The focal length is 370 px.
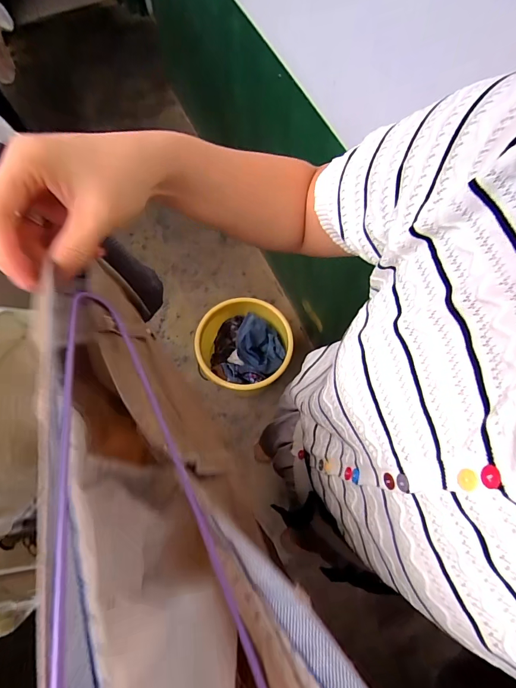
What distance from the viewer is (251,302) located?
4.411ft

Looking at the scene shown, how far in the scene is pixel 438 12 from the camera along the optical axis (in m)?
0.540

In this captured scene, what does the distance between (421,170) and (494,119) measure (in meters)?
0.045

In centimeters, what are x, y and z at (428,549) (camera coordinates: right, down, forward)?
(11.5, 13.8, 24.7)

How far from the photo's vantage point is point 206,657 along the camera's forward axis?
0.215m

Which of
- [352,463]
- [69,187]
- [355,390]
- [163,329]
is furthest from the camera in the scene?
[163,329]

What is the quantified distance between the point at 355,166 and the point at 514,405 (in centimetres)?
21.8

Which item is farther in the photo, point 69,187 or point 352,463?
point 352,463

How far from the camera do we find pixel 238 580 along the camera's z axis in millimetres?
232

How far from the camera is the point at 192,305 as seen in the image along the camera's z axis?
1.669 m

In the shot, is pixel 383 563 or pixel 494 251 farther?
pixel 383 563

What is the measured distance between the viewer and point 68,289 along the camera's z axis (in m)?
0.262

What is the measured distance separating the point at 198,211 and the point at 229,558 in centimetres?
27.7

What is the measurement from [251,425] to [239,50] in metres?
1.234

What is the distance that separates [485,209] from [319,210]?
0.166 meters

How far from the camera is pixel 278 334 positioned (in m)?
1.346

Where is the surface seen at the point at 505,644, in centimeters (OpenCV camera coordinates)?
(14.0, 17.1, 20.9)

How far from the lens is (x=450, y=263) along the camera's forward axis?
0.751 ft

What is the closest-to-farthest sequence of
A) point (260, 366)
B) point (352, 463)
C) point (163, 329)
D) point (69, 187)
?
point (69, 187)
point (352, 463)
point (260, 366)
point (163, 329)

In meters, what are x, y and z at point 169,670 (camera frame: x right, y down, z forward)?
(-0.046, 0.170, 0.191)

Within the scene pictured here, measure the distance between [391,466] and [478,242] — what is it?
0.164 m

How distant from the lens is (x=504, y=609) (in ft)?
0.684

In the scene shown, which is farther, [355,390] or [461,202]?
[355,390]
